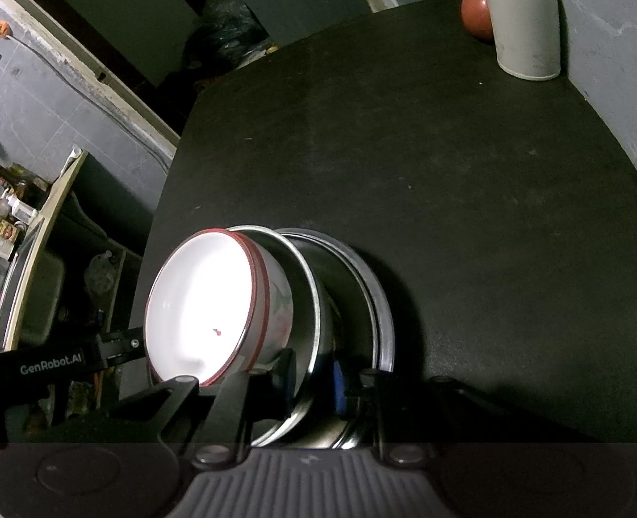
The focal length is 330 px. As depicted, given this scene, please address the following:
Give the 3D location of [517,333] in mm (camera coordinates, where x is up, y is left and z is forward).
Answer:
(-40, -113, 159)

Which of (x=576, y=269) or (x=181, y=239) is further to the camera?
(x=181, y=239)

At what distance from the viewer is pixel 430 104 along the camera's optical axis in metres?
0.265

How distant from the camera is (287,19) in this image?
895 millimetres

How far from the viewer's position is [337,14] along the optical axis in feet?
2.863

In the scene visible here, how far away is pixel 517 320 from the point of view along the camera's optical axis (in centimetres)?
16.2

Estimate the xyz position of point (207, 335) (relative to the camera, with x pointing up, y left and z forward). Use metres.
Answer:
(-0.035, 0.052, 0.145)

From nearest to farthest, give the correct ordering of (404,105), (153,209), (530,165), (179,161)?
(530,165) < (404,105) < (179,161) < (153,209)

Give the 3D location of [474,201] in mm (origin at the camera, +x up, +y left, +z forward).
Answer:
(40, -106, 206)

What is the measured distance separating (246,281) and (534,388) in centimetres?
15.9

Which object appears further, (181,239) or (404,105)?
(181,239)

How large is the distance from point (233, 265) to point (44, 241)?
905mm

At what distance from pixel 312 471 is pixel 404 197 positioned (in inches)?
8.35

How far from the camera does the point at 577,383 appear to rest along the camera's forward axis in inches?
5.09

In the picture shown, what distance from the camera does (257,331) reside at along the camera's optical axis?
130 mm

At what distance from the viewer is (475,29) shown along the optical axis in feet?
0.850

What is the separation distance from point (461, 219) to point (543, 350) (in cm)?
10.0

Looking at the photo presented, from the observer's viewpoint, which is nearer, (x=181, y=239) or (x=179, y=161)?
(x=181, y=239)

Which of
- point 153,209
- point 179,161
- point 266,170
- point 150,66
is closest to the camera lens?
point 266,170

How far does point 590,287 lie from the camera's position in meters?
0.146

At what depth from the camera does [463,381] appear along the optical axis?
0.162 meters

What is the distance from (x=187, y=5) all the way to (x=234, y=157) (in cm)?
188.9

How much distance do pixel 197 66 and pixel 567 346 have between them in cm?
190.8
